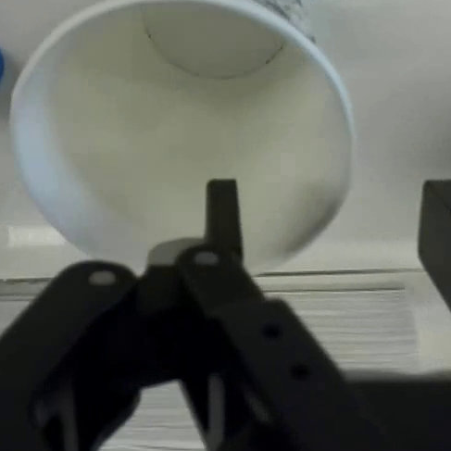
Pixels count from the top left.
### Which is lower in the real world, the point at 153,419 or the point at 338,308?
point at 338,308

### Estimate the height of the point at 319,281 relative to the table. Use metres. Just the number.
0.000

